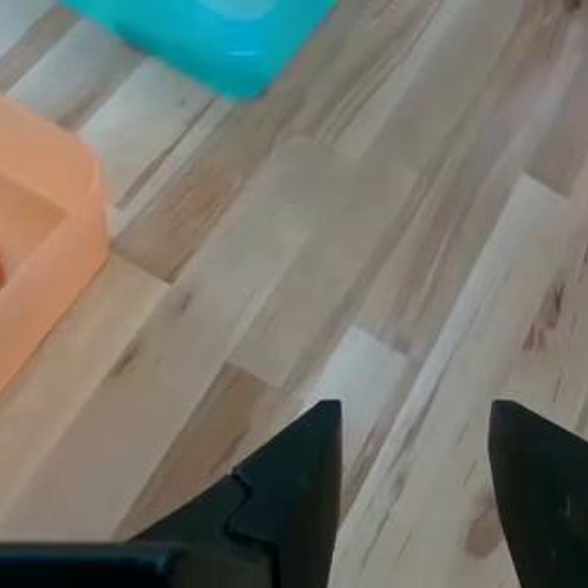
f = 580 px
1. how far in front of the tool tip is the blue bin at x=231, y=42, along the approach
about 23.9 cm
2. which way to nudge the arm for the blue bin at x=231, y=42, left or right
left
